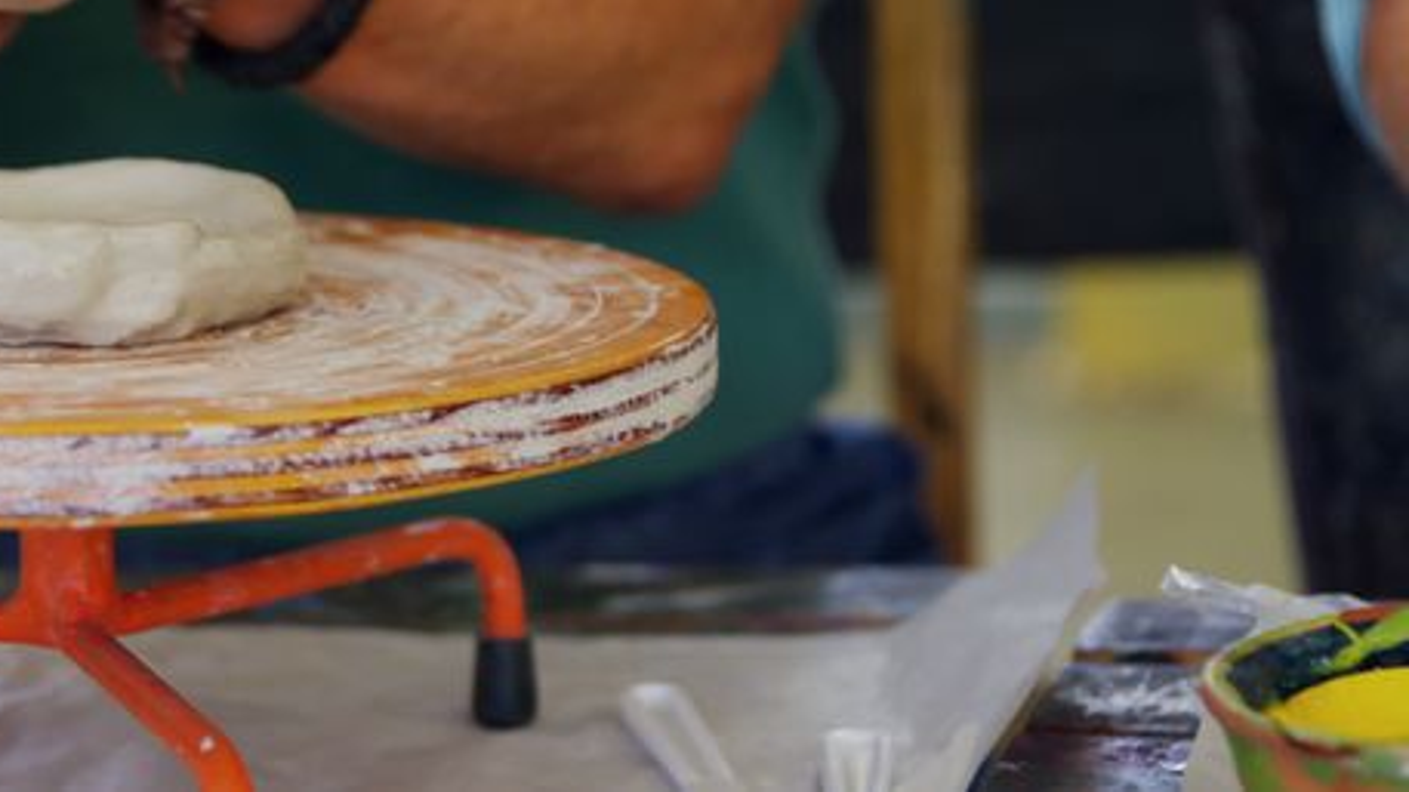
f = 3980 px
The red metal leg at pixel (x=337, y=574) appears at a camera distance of 982 mm.
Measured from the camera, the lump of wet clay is 894 mm away.
